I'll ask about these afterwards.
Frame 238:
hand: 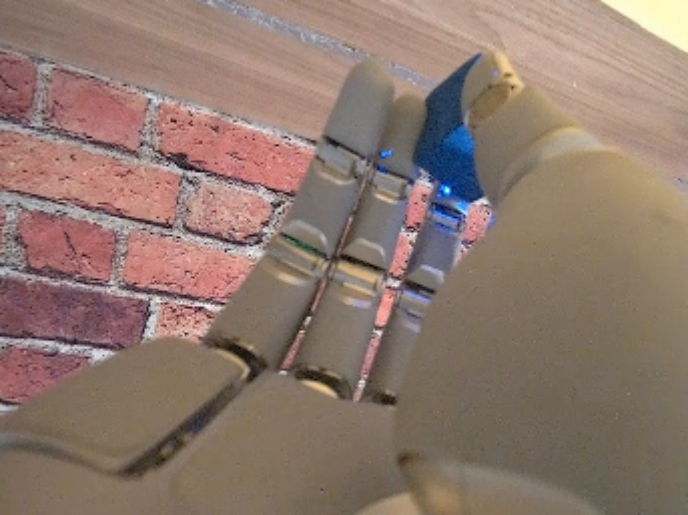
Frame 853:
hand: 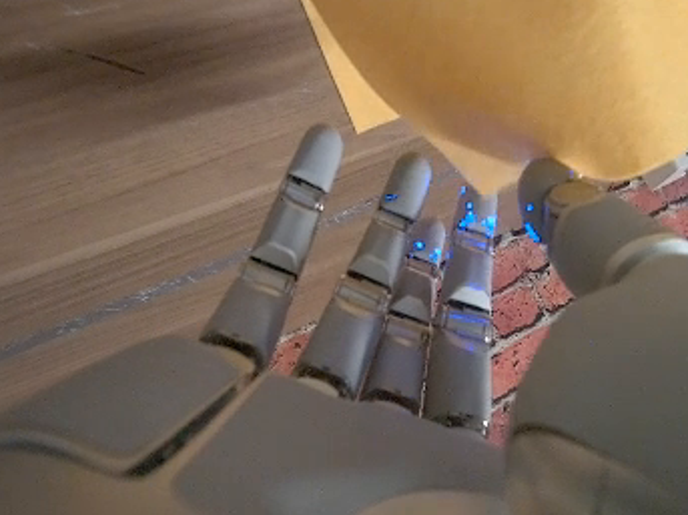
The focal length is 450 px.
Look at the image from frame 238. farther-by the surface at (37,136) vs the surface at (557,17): 12.5 inches.
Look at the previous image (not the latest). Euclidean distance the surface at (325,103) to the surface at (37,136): 12.3 inches.
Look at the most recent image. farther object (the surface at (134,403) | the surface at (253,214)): The surface at (253,214).
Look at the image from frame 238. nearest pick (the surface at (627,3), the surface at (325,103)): The surface at (627,3).
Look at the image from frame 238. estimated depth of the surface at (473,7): 9.6 inches.
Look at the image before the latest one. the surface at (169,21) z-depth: 14.6 inches.
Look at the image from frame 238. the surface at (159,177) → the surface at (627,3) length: 19.7 inches.
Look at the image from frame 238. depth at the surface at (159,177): 22.4 inches.
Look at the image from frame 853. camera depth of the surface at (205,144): 10.4 inches.
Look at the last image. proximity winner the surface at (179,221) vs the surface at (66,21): The surface at (66,21).
